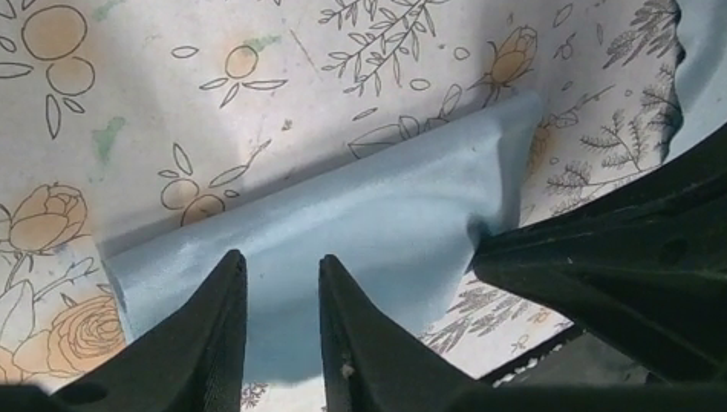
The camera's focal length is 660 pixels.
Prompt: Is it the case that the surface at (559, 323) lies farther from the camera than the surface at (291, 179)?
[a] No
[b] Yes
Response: [b]

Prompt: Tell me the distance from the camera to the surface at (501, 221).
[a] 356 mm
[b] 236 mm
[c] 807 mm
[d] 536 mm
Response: [b]

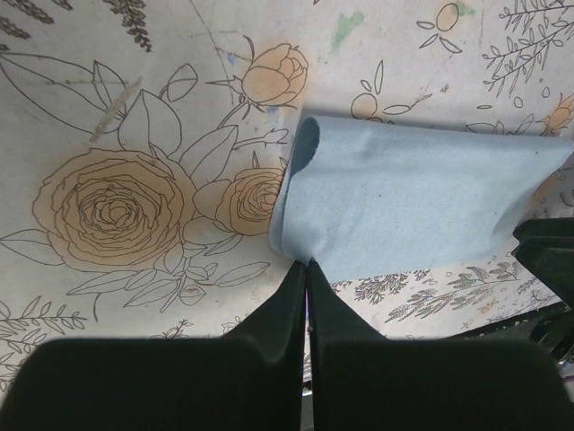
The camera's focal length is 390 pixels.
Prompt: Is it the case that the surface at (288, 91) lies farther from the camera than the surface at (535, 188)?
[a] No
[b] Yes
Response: [a]

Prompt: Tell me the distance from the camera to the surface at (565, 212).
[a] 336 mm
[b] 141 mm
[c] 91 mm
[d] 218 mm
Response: [d]

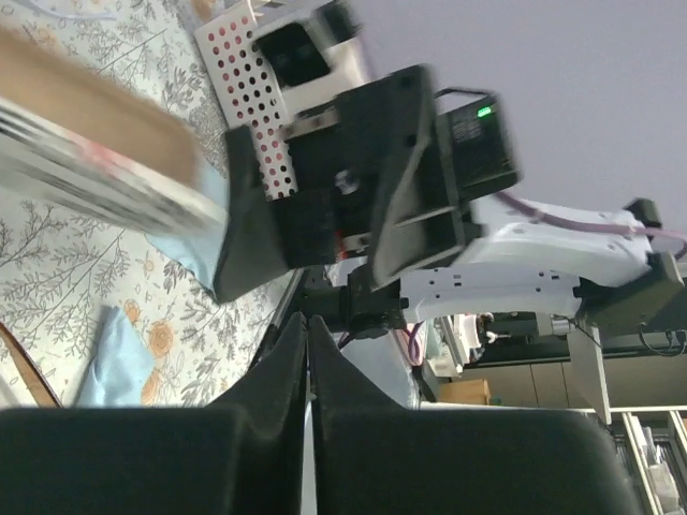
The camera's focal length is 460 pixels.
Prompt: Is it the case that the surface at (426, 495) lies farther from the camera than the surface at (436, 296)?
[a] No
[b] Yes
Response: [a]

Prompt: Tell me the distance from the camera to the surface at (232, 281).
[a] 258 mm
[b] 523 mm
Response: [a]

